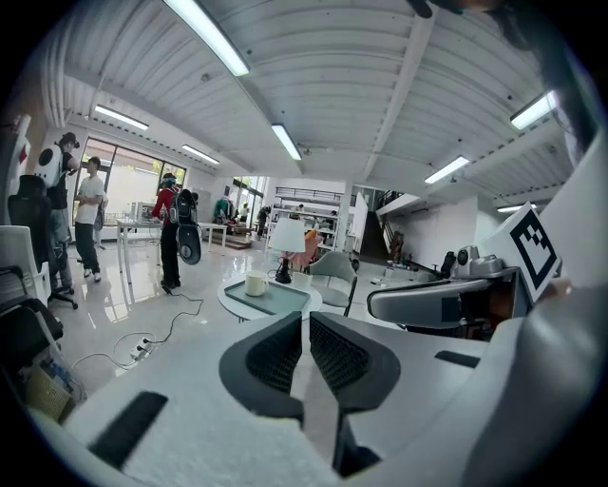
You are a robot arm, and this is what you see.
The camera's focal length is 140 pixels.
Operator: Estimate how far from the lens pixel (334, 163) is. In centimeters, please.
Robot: 350
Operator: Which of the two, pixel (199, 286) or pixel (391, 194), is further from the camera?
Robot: pixel (391, 194)
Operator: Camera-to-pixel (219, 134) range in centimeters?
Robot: 253
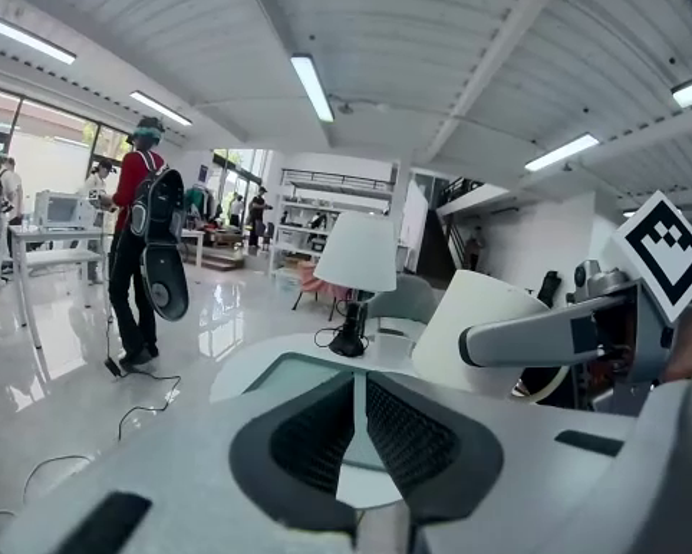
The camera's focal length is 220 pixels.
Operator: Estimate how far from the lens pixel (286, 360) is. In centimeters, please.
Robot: 48
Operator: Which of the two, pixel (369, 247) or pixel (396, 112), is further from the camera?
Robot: pixel (396, 112)
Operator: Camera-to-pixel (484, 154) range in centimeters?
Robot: 303
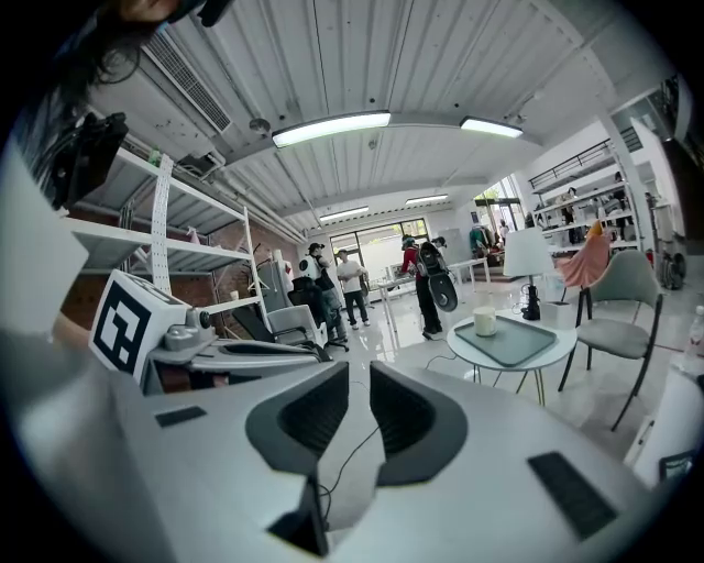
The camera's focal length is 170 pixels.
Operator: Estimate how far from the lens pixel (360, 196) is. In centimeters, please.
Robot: 343
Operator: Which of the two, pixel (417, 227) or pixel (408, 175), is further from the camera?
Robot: pixel (417, 227)
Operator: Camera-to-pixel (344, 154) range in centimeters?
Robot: 220
